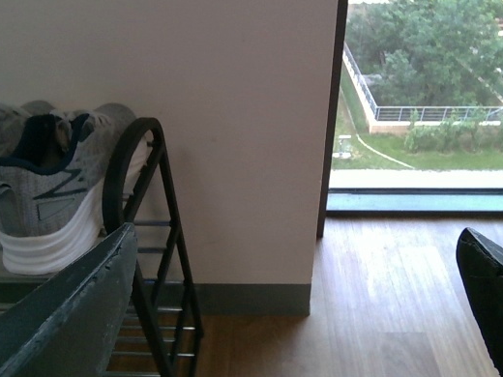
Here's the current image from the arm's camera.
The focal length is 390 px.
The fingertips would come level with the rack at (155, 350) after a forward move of 20cm.
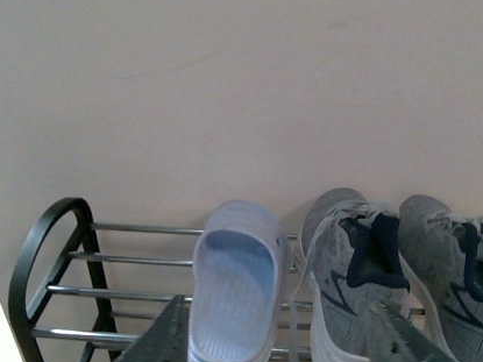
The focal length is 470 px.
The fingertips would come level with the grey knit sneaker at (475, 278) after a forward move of 21cm.
